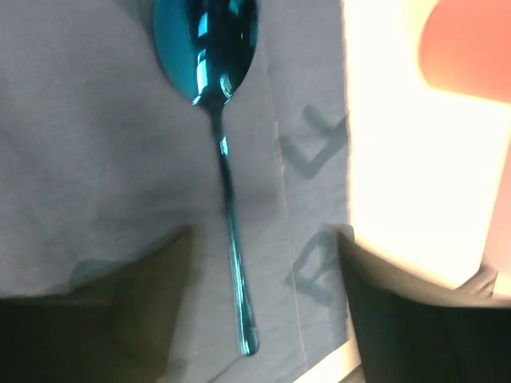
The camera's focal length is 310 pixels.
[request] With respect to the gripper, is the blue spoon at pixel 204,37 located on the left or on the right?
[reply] Left.
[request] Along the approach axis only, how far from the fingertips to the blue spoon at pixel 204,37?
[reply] About 0.035 meters.
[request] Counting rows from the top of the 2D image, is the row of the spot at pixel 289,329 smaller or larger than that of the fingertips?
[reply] Larger.
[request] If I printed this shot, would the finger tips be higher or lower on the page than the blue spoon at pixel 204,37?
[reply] Lower.
